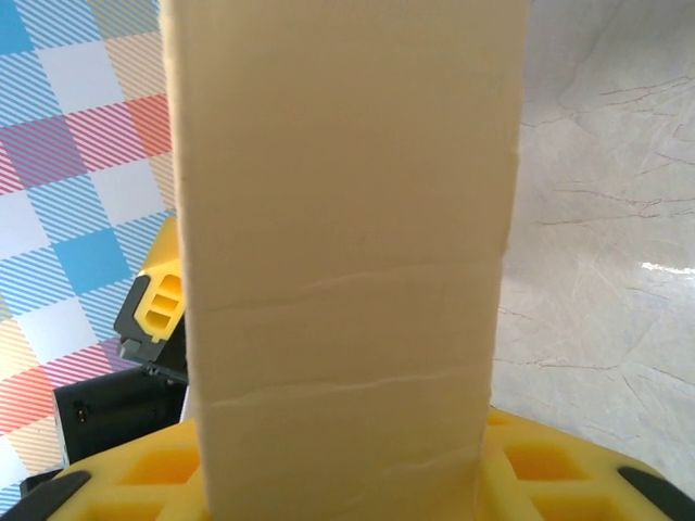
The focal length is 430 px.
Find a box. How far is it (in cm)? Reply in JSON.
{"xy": [341, 240], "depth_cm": 5.8}
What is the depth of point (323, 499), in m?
0.065
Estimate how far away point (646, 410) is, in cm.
20.3
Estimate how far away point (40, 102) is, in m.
0.602
